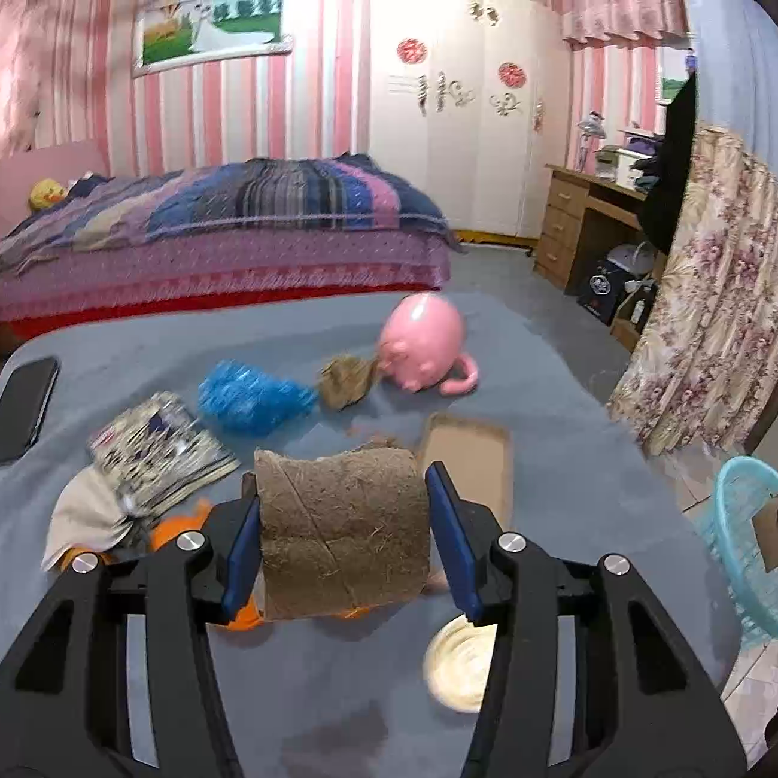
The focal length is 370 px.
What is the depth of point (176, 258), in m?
1.08
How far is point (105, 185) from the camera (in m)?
1.96
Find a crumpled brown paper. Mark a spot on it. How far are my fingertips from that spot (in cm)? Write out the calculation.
Where the fingertips would meet: pixel (348, 477), depth ≈ 13.1 cm
Crumpled brown paper: pixel (347, 379), depth ≈ 31.2 cm
Forward = object depth - fingertip depth = 31.2 - 13.1 = 18.1 cm
Right of the fingertips ≈ -0.1 cm
Down from the fingertips ≈ -3.6 cm
Distance = √(forward² + right² + down²) = √(18.1² + (-0.1)² + (-3.6)²) = 18.5 cm
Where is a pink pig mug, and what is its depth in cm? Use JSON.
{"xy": [424, 343], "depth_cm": 31.9}
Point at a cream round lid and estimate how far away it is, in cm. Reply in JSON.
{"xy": [459, 663], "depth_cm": 14.5}
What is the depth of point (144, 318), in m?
0.44
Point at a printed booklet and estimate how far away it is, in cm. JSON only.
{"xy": [157, 450], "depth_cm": 25.6}
